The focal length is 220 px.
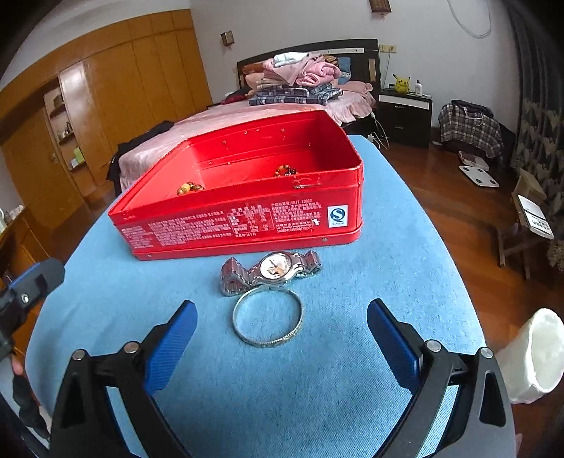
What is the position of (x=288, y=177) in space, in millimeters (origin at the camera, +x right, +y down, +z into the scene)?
(4, -41, 139)

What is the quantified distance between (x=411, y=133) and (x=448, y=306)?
6.332ft

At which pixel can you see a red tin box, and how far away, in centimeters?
[226, 229], 17.2 centimeters

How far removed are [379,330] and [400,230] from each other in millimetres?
119

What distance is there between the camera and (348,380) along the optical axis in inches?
3.98

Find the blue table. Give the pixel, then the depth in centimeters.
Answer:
(405, 229), 17.7 centimeters

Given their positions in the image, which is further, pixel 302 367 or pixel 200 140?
pixel 200 140

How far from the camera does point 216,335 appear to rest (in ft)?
0.448

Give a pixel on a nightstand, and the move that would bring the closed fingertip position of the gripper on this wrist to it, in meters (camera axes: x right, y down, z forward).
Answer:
(405, 112), offset (1.038, -1.109, 1.241)

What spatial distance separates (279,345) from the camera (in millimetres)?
126

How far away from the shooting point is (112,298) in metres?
0.177

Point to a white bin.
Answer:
(539, 356)

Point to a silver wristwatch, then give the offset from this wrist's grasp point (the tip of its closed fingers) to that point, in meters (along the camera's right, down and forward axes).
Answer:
(271,269), offset (-0.009, -0.015, 0.029)

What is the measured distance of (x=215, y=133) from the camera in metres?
0.324

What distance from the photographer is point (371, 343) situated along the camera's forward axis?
11.4cm

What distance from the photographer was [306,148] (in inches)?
13.32

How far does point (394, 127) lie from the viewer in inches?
59.89

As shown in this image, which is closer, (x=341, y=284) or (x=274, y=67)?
(x=341, y=284)

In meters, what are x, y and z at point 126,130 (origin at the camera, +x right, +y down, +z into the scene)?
(-2.188, -1.543, 2.161)

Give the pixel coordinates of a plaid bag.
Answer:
(469,130)

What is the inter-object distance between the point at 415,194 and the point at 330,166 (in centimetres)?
104.6

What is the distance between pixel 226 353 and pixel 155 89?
3.621 meters

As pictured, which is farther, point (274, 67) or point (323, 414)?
point (274, 67)
